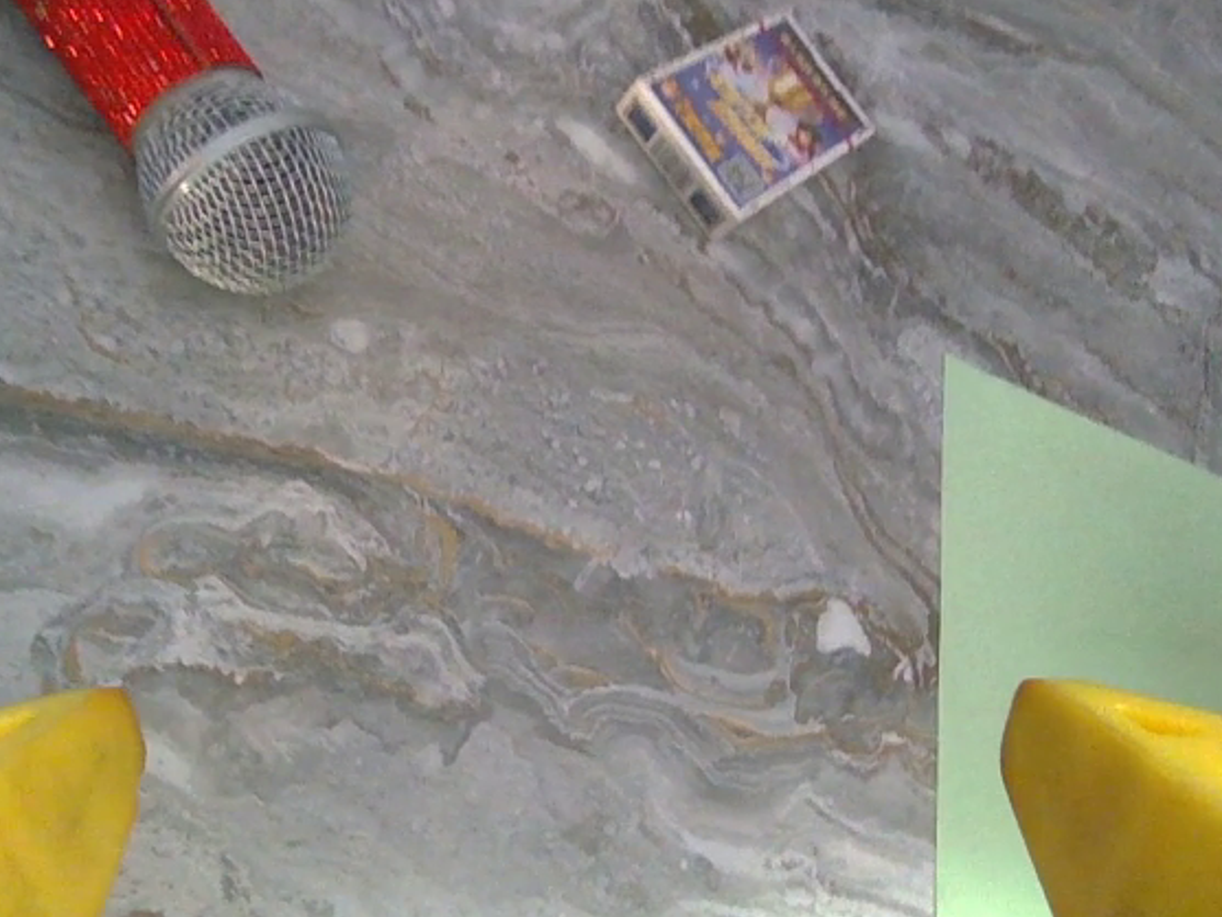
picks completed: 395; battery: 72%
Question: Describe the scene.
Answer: A microphone with a red glittery handle and a small purple-and-white box lie on a grey, marble-patterned surface. A pale green sheet is on the right, and two yellow gripper fingers reach in from the lower corners.

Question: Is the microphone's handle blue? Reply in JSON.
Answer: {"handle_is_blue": false, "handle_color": "red"}

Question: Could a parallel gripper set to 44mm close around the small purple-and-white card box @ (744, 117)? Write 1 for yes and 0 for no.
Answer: 0

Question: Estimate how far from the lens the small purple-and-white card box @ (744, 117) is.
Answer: approx. 306mm

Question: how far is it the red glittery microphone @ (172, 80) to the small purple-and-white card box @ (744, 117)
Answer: approx. 192mm

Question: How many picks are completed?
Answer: 395 picks

